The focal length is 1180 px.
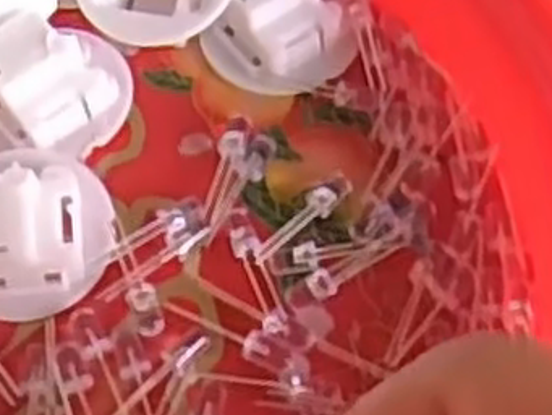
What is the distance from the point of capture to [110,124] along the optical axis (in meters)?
0.23

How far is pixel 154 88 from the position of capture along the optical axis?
0.24m

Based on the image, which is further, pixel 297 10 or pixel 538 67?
pixel 297 10

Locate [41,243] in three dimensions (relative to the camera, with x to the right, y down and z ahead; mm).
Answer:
(-42, 6, 210)

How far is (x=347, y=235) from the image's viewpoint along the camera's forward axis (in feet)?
0.71

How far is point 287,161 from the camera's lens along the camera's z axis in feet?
0.75

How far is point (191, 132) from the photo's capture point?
0.23m

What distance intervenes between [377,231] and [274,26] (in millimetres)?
47

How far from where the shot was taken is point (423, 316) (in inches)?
8.22

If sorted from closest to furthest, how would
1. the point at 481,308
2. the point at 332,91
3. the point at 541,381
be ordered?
the point at 541,381 < the point at 481,308 < the point at 332,91

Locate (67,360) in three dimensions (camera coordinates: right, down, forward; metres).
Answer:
(-0.037, 0.027, 0.208)

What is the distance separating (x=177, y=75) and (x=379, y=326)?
0.07m

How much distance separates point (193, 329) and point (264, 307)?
0.01 metres

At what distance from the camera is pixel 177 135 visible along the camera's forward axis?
0.764 ft

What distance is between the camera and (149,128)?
0.767 ft

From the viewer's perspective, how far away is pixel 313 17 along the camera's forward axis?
234 millimetres

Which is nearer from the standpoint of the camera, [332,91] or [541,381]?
[541,381]

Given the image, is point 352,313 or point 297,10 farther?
point 297,10

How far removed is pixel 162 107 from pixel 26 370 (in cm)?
5.9

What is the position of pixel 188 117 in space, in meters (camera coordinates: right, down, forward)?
(-0.017, -0.018, 0.235)

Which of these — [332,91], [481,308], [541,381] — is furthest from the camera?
[332,91]

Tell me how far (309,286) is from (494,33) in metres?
0.06

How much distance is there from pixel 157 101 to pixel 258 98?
0.02m
